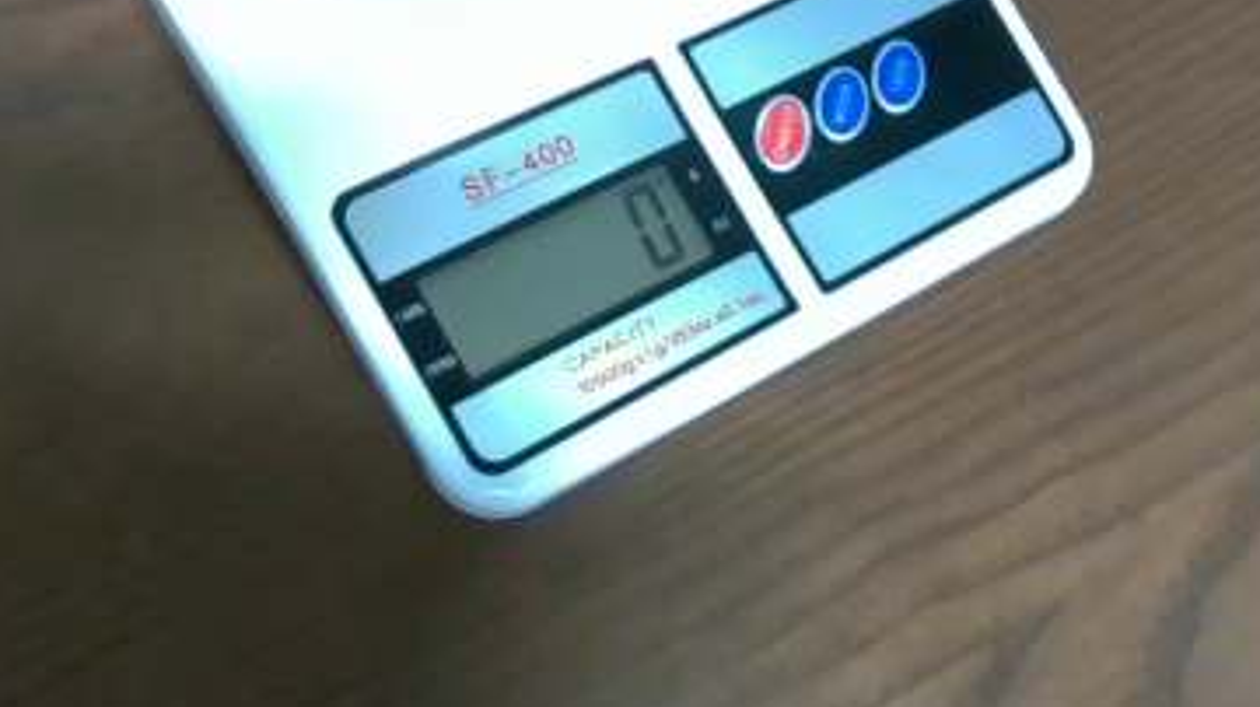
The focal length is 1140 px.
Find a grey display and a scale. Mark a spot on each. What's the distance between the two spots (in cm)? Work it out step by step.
Grey display: pixel (607, 250), depth ~ 20.5 cm
Scale: pixel (628, 78), depth ~ 21.1 cm
Difference in the image plane ~ 3.3 cm
Depth difference = 21.1 - 20.5 = 0.6 cm
Total distance = sqrt(difference in the image plane**2 + depth difference**2) = sqrt(3.3**2 + 0.6**2) = 3.4 cm
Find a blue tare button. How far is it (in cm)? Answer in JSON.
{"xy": [901, 71], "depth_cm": 22.5}
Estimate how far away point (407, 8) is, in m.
0.21
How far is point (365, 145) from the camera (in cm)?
19.8
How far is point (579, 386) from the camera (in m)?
0.20
